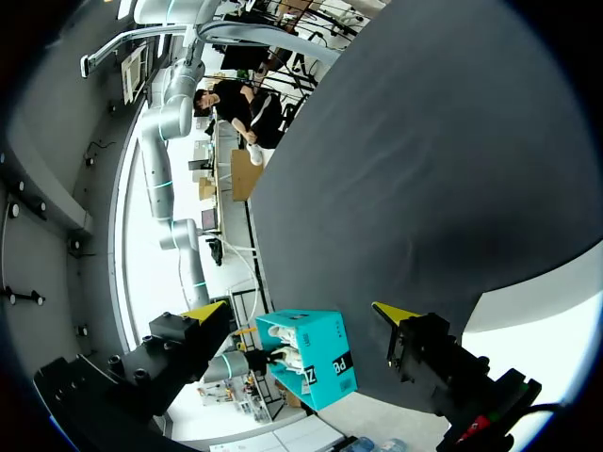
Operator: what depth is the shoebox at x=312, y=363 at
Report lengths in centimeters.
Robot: Looks like 44.1 cm.
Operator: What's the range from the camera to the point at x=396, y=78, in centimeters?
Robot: That's 29.4 cm.
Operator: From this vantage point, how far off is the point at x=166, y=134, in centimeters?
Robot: Its depth is about 45.9 cm.
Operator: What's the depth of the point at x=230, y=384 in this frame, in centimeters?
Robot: Looks like 247.8 cm.
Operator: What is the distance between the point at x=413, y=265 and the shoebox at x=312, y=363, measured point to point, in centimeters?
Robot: Roughly 35.4 cm.
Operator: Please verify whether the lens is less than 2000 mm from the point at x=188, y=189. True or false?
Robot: false
